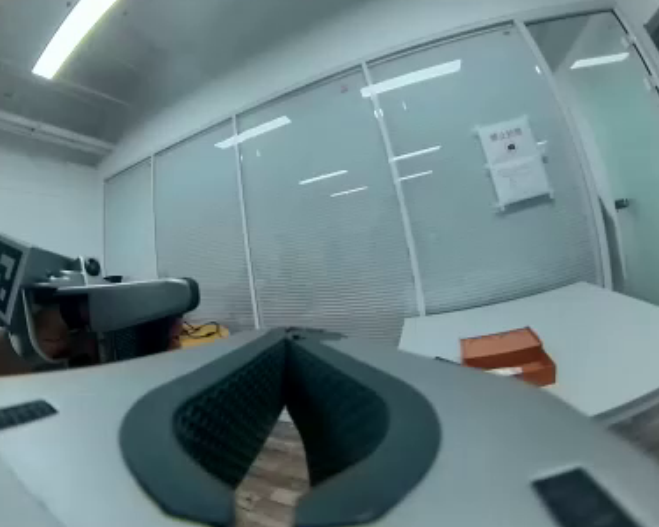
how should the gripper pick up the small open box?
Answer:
grip it gently by its sides and keep it level
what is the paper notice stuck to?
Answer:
the frosted glass partition
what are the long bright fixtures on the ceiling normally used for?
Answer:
lighting up the room
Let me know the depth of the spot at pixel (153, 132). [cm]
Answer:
213 cm
